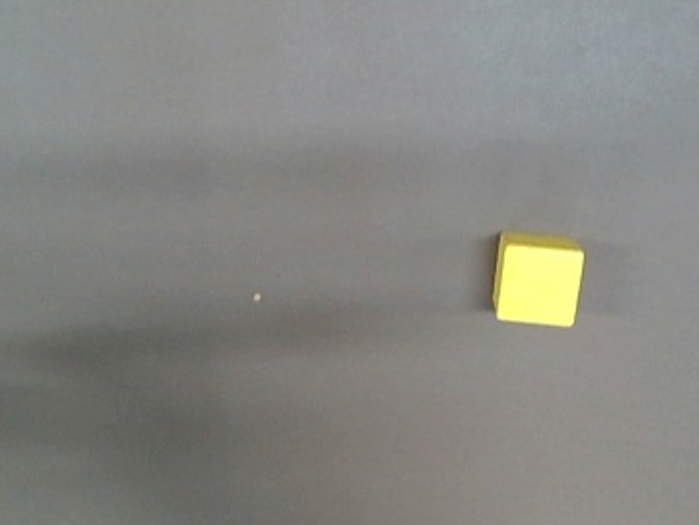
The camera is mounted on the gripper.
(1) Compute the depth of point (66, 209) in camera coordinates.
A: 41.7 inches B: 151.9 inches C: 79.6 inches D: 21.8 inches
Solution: D
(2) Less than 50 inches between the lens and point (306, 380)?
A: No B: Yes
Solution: B
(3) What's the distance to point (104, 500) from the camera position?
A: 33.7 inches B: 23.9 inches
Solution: B
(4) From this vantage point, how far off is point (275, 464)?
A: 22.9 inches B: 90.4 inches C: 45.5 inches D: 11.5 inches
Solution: A
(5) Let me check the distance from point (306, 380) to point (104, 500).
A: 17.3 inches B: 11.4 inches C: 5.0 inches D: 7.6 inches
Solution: D
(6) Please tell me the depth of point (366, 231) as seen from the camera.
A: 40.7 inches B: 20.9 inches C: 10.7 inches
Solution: B
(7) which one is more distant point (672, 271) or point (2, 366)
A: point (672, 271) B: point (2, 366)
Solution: B
